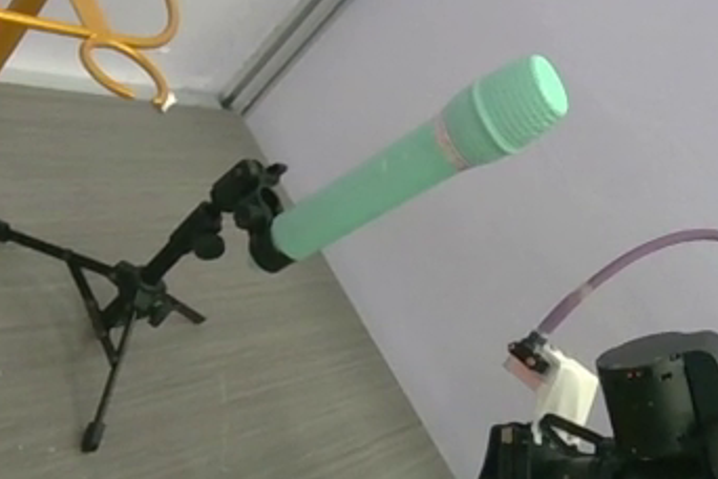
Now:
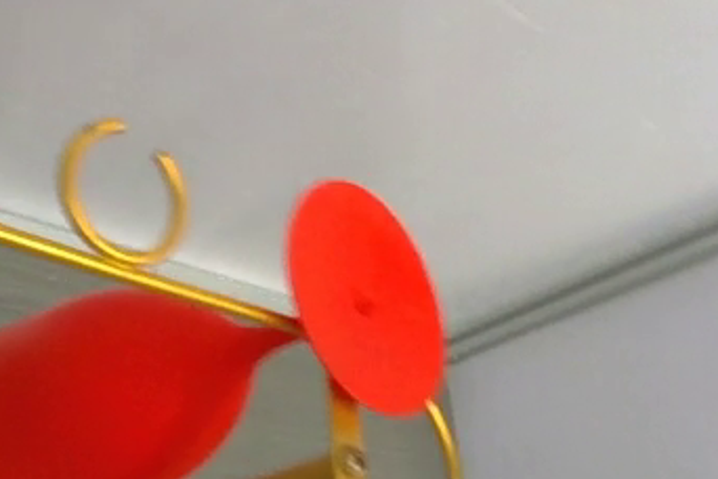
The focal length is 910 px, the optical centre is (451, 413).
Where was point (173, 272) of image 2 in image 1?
out of view
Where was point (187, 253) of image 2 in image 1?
out of view
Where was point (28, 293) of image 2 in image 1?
out of view
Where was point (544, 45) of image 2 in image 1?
out of view
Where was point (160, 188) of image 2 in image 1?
out of view
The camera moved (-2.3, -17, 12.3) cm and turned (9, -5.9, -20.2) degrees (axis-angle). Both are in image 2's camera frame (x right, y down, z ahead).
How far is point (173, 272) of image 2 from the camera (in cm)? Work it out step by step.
Same point in image 1: out of view, so can't triangulate
Estimated depth: about 70.1 cm
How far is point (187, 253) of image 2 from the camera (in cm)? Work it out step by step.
Same point in image 1: out of view, so can't triangulate
Estimated depth: about 70.2 cm
